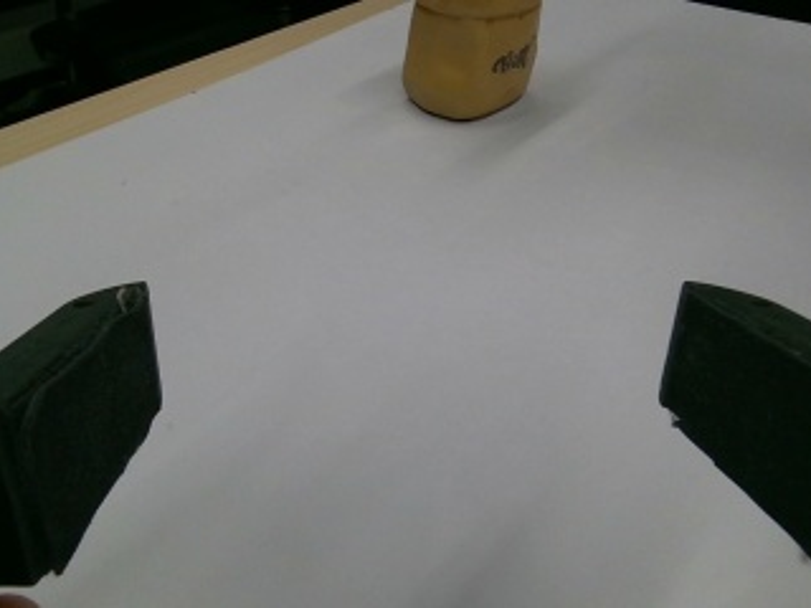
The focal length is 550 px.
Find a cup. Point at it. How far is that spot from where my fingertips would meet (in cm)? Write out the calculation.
Where the fingertips would meet: pixel (421, 313), depth ≈ 11.2 cm
Cup: pixel (472, 59), depth ≈ 31.1 cm
Ahead = object depth - fingertip depth = 31.1 - 11.2 = 19.9 cm
Right of the fingertips ≈ 4.7 cm
Down from the fingertips ≈ -14.1 cm
Straight-line distance = √(ahead² + right² + down²) = √(19.9² + 4.7² + (-14.1)²) = 24.8 cm
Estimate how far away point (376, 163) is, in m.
0.31
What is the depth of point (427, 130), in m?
0.34
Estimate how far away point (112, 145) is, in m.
0.33
